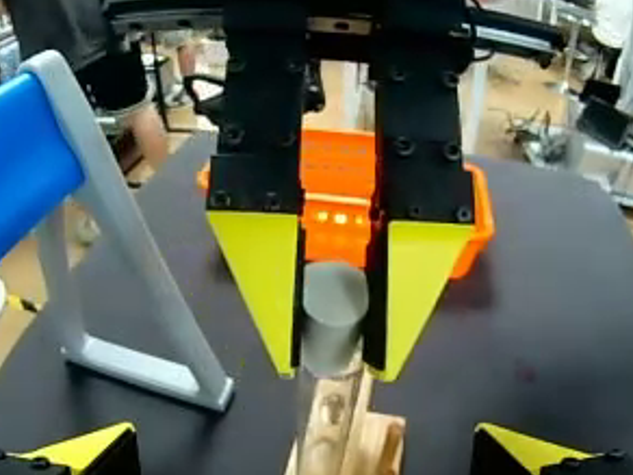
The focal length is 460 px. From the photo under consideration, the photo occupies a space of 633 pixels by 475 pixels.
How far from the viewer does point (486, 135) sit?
2631 millimetres

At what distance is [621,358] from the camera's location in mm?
376

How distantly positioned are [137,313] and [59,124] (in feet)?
0.841

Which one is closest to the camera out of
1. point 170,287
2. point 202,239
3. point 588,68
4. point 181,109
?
point 170,287

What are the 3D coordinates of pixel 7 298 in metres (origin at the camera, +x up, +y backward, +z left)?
(-0.219, -1.474, 1.186)

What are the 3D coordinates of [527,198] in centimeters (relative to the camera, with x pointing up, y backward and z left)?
(5.8, -60.1, -29.8)

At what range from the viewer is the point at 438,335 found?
0.408m

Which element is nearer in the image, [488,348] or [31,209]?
[31,209]

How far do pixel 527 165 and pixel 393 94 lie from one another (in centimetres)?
61.7

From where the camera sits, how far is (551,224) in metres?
0.551

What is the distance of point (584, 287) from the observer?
45.8 centimetres

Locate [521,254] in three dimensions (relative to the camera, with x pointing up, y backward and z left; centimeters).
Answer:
(-1.8, -50.2, -24.0)

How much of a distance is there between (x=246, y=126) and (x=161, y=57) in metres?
2.891

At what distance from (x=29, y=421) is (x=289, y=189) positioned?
1.119ft

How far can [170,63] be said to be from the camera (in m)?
2.709

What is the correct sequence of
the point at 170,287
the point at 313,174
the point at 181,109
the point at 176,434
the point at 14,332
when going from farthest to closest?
1. the point at 181,109
2. the point at 14,332
3. the point at 313,174
4. the point at 176,434
5. the point at 170,287

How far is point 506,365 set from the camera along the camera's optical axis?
37.8 centimetres

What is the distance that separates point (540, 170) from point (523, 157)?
1955mm

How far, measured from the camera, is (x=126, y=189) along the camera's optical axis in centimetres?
24.8

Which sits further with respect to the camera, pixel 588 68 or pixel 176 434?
pixel 588 68

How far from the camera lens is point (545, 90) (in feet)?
11.447

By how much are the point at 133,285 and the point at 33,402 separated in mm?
165

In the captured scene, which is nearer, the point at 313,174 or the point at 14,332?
the point at 313,174
